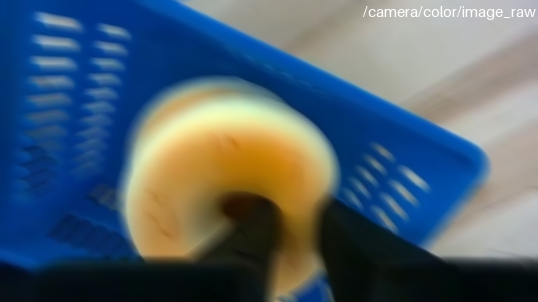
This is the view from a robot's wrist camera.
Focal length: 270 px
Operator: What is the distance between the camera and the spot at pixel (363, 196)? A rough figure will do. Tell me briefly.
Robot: That's 13cm.
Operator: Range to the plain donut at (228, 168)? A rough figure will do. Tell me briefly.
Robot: Estimated at 9cm.
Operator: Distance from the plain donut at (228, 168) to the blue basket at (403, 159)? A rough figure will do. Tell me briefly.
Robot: About 7cm.
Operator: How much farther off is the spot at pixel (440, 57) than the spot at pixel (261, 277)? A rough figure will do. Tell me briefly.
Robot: It's 6cm farther away.
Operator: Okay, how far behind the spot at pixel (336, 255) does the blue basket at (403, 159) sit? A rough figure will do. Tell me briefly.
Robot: That's about 3cm.
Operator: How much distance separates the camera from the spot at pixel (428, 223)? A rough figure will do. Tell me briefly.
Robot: Around 10cm.
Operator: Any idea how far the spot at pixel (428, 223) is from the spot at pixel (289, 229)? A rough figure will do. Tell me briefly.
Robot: It's about 5cm.
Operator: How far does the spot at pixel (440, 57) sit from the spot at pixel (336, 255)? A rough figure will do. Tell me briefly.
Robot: About 11cm.
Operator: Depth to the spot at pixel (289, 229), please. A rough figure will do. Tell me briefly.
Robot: It's about 9cm away.
